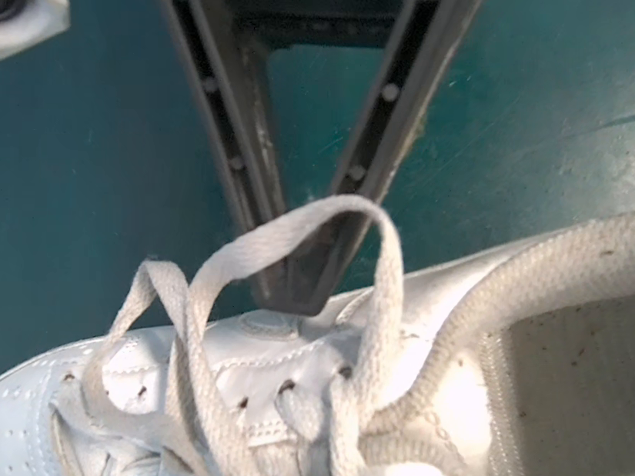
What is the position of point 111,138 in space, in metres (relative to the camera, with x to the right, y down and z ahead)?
(-0.098, -0.042, 0.243)

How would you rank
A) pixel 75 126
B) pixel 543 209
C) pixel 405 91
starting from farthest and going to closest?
1. pixel 75 126
2. pixel 543 209
3. pixel 405 91

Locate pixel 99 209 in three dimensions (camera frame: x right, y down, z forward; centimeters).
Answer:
(-10.2, -1.1, 23.5)

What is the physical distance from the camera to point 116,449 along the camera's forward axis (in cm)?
13.8

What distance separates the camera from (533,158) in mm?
211

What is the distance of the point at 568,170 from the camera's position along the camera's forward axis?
20.8 cm

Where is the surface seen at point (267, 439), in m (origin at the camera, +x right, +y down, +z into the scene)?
(-0.011, 0.041, 0.108)

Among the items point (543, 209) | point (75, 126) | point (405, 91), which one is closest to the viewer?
point (405, 91)

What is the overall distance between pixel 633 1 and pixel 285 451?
0.21m

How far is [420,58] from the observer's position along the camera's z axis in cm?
9.5

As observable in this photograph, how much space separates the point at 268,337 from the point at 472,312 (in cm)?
5.0

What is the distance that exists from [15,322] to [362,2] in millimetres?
212

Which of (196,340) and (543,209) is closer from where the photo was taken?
(196,340)

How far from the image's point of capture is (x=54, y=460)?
0.15m

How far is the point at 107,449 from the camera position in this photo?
0.458 ft

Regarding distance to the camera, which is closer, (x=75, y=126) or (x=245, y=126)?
(x=245, y=126)

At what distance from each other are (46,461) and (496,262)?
0.14 m

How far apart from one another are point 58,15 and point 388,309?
3.70 inches

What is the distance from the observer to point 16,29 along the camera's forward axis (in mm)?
112

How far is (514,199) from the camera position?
20.8cm

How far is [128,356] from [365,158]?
0.09 meters

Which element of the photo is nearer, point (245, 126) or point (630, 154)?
point (245, 126)

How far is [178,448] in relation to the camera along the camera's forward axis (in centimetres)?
12.5
